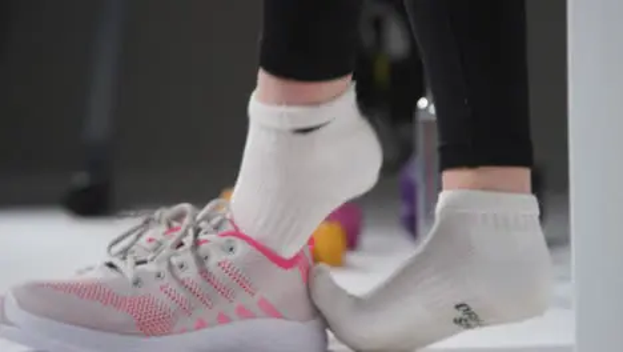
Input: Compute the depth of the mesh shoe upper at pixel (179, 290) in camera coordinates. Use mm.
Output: Estimated at 1071mm.
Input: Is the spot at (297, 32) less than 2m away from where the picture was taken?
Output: Yes.
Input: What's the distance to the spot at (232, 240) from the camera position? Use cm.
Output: The depth is 108.7cm.
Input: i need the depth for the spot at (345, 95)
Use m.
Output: Estimated at 1.059m.
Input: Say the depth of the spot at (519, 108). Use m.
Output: Somewhere near 1.007m.
